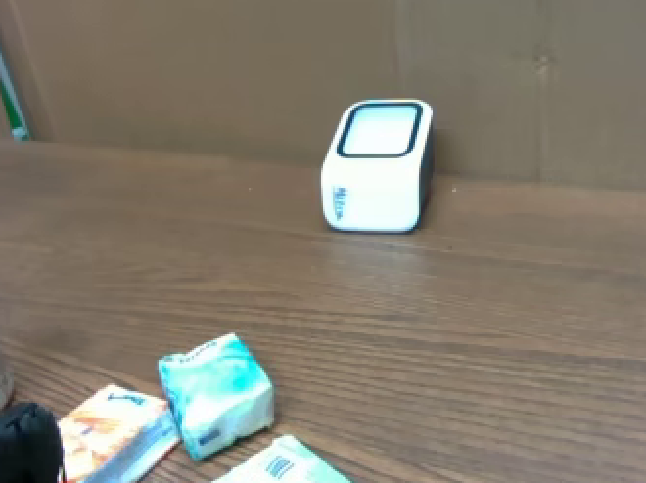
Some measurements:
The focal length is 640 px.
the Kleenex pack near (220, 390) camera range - 35 centimeters.
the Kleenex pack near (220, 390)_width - 5 centimeters.
